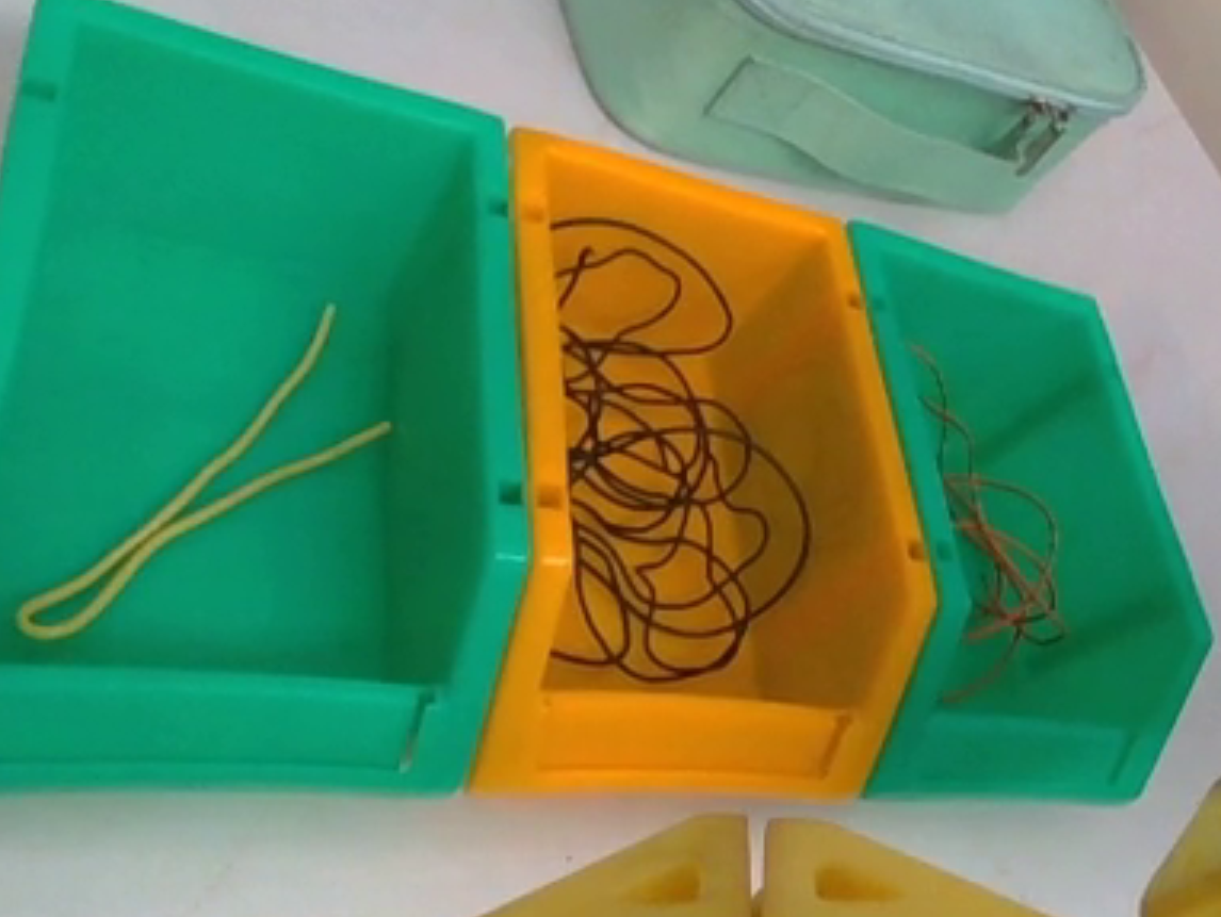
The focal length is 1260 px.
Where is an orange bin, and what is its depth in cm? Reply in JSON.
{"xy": [791, 717], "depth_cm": 34.7}
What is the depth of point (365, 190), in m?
0.357
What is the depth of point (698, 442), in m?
0.406
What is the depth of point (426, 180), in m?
0.359
